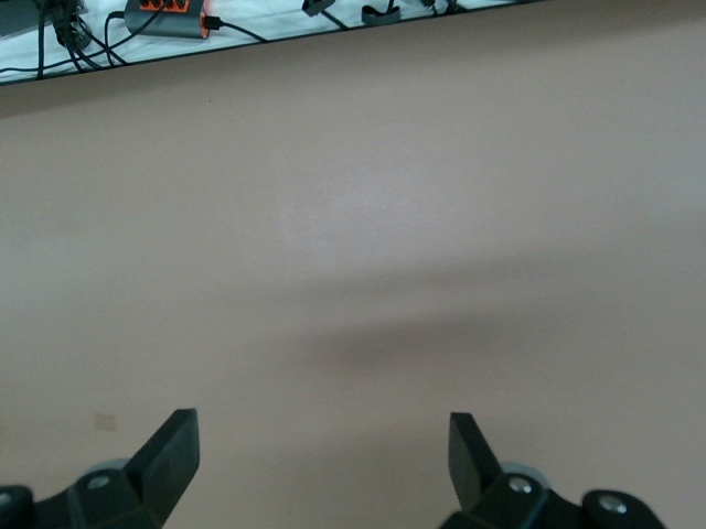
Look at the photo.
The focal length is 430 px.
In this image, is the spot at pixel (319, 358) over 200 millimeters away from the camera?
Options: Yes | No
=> Yes
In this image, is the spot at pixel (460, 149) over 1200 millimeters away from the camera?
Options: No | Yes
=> No
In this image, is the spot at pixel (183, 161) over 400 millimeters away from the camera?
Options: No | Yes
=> Yes
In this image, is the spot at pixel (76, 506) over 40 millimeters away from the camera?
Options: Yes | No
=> Yes
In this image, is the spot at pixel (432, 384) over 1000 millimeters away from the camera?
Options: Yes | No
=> No
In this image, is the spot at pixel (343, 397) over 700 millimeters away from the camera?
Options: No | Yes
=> No
